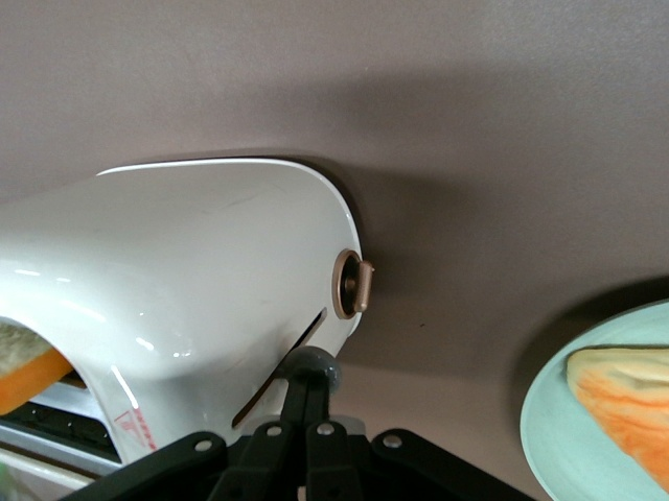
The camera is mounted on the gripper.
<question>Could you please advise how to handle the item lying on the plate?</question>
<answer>Grip it gently by its edges.</answer>
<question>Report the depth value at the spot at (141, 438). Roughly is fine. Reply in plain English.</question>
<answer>14 cm, roughly.</answer>
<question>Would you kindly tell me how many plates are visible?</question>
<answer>There is one plate visible.</answer>
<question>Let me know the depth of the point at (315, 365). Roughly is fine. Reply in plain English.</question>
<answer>Roughly 16 cm from the viewpoint.</answer>
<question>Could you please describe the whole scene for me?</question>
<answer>A glossy white toaster with a copper-brown knob sits on a greyish-brown surface, with a bread-like item with an orange edge showing at the left. A pale teal plate on the right holds a bread-like item coloured cream and orange. The black gripper reaches in from the bottom, close to a slot in the toaster's side.</answer>
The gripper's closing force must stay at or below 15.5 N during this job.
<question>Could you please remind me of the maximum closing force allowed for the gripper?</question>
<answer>The maximum closing force allowed is 15.5 N.</answer>
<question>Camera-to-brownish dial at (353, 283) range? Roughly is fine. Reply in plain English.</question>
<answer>23 cm from the camera.</answer>
